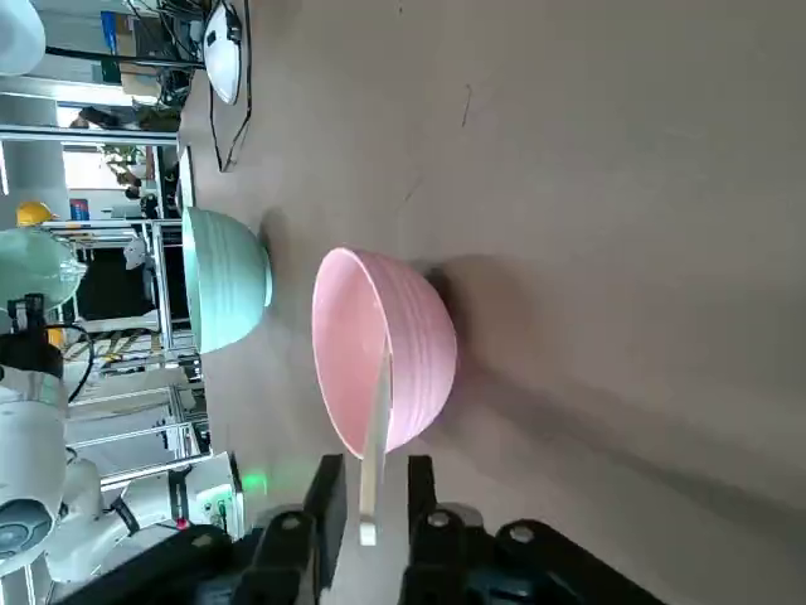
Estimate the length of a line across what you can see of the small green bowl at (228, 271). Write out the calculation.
Actual span ~ 16.6 cm
Edges: (220, 213), (236, 341)
Span in the image = sqrt((236 - 220)**2 + (341 - 213)**2) = 129 px
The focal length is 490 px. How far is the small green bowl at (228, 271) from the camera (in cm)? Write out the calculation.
Depth = focal length * actual span / span in the image = 490 * 16.6 / 129 = 63.1 cm
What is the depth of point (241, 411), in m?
1.04
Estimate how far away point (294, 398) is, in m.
0.63
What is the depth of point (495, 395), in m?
0.25
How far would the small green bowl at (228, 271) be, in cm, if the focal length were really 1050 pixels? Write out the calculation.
Depth = focal length * actual span / span in the image = 1050 * 16.6 / 129 = 135.1 cm
